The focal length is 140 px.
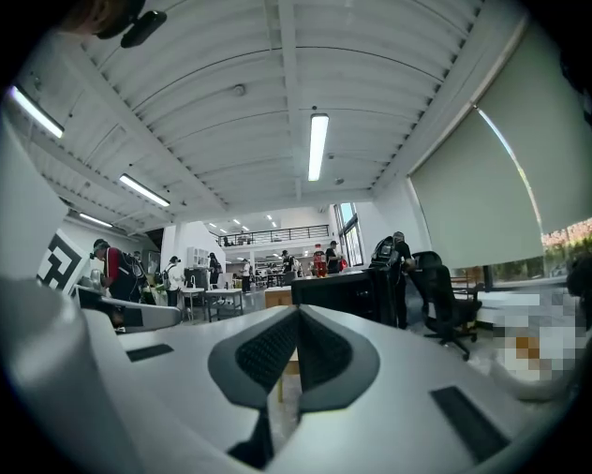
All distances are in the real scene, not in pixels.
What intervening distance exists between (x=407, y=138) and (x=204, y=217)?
15.374 feet

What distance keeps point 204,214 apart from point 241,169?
74.42 inches

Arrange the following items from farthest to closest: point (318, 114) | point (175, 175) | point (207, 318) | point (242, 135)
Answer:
1. point (207, 318)
2. point (175, 175)
3. point (242, 135)
4. point (318, 114)

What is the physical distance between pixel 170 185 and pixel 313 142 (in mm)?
2775

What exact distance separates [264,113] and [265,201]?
210.1cm

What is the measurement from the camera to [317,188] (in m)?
3.132

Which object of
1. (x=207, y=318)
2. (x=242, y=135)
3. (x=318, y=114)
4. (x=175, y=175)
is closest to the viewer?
(x=318, y=114)

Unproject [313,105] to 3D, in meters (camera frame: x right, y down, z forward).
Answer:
(0.199, -1.537, 1.287)

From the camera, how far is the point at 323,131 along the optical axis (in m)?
1.351

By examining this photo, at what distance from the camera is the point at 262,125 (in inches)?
59.32

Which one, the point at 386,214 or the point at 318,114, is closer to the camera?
the point at 318,114

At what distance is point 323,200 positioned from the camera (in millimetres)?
3285

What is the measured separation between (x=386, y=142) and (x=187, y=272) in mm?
5170

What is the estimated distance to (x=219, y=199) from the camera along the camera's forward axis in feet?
9.784

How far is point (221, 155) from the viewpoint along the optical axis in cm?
184.4

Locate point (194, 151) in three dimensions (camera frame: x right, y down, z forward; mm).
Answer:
(-1513, -1267, 1645)

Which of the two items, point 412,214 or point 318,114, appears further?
point 412,214

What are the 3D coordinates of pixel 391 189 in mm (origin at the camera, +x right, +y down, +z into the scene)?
(1972, -978, 2529)

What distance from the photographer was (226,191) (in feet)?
9.145

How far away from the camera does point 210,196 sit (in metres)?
2.659

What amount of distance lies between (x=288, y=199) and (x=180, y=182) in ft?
7.638

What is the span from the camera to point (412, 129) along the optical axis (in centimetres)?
150.0

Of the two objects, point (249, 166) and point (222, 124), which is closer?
point (222, 124)
